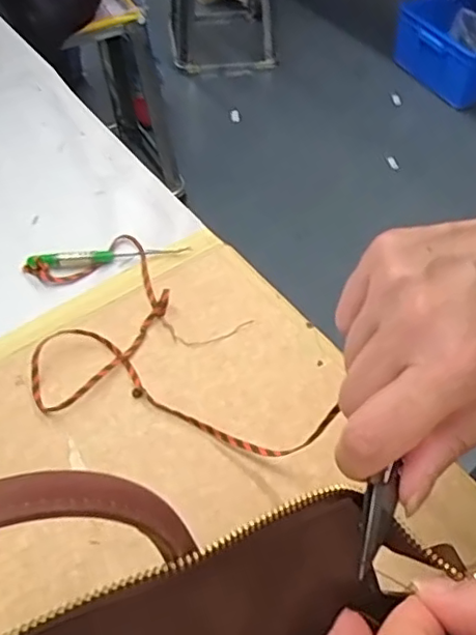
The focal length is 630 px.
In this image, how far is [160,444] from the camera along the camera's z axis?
0.418 metres

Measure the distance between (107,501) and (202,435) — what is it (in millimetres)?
248

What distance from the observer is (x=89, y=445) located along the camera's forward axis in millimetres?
420

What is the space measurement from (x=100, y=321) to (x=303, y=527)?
11.80 inches

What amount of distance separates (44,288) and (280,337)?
19.2 centimetres

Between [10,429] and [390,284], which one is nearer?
[390,284]

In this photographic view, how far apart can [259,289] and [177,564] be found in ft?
1.042

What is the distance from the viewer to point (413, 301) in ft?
0.752

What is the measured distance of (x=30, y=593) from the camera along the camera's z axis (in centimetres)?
37.4

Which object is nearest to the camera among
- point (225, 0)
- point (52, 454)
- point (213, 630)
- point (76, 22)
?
point (213, 630)

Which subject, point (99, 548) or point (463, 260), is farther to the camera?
point (99, 548)

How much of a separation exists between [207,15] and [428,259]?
2.112m

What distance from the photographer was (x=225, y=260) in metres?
0.514

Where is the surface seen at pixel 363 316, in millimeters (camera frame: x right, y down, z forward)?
(51, 0, 254)

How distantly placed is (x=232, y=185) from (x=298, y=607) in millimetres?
1569

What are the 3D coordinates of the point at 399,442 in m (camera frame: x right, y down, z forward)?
(0.056, 0.044, 0.219)

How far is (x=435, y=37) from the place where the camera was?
180.2 centimetres

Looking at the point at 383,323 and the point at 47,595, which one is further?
the point at 47,595

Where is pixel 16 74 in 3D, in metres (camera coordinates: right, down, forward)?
(-0.232, -0.255, 0.662)

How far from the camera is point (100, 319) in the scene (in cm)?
48.3

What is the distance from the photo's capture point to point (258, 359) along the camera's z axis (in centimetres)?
46.1

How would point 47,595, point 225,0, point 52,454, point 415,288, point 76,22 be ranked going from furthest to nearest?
point 225,0, point 76,22, point 52,454, point 47,595, point 415,288

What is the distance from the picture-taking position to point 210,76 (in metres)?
1.968
